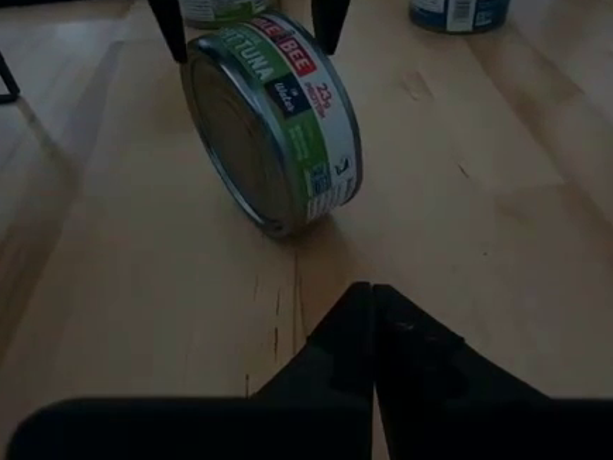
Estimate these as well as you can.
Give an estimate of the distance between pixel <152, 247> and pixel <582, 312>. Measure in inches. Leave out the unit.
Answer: 7.1
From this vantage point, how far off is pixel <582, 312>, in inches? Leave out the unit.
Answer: 6.5
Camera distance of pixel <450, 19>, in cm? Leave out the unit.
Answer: 33.8
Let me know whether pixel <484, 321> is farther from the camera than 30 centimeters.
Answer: no
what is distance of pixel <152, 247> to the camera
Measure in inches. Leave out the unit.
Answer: 8.3
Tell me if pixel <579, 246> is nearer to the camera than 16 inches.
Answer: yes
